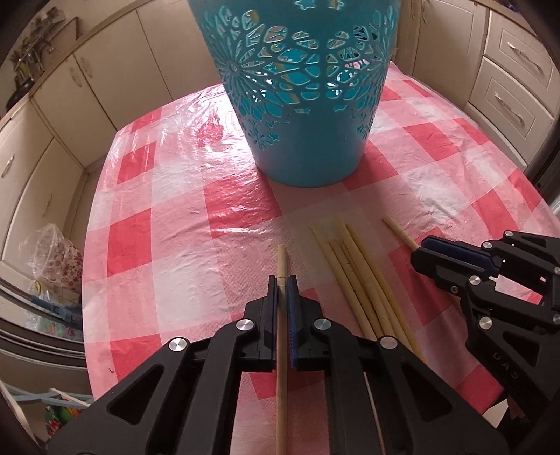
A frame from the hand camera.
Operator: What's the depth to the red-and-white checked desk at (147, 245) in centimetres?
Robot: about 15.4 centimetres
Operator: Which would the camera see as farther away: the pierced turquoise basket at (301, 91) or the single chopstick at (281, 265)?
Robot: the single chopstick
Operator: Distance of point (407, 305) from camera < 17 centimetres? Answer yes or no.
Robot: yes
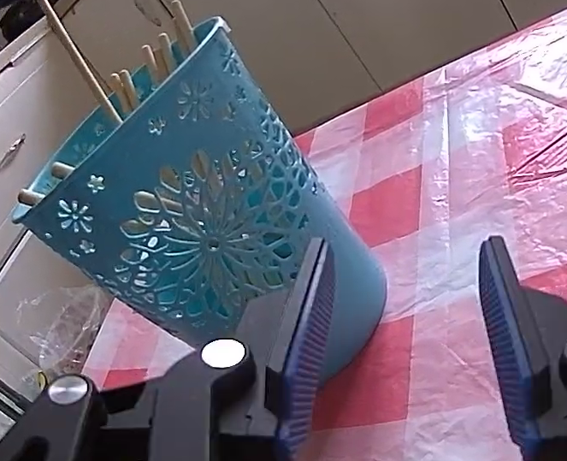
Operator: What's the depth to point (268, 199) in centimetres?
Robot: about 19.9 centimetres
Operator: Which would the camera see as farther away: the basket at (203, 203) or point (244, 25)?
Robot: point (244, 25)
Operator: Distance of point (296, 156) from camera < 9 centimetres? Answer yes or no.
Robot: no
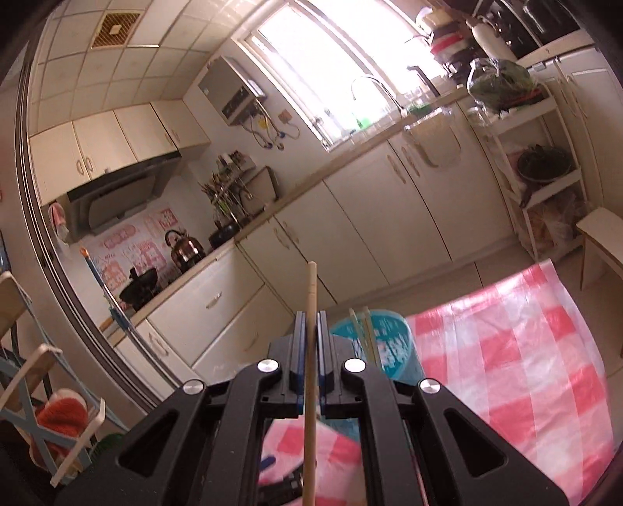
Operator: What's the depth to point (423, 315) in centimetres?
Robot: about 40.2 centimetres
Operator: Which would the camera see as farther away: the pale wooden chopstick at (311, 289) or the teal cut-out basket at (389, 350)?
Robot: the teal cut-out basket
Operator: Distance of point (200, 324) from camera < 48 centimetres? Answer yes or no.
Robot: no
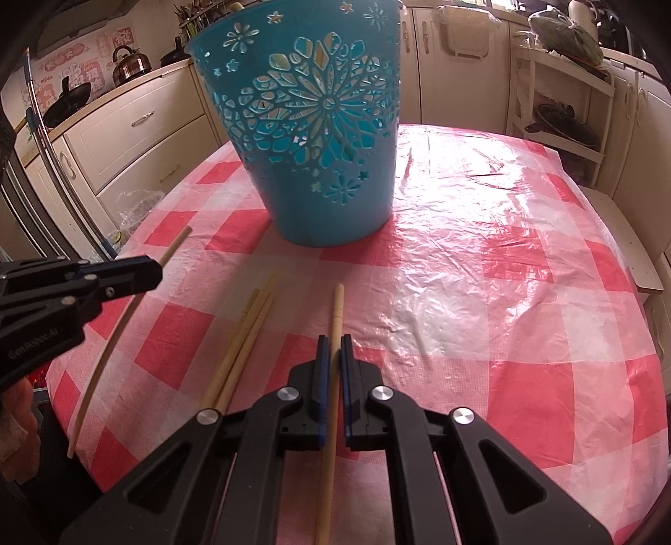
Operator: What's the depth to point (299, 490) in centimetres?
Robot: about 8.6 centimetres
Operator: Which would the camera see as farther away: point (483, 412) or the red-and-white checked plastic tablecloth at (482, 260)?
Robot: the red-and-white checked plastic tablecloth at (482, 260)
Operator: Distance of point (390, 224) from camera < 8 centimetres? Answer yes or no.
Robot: no
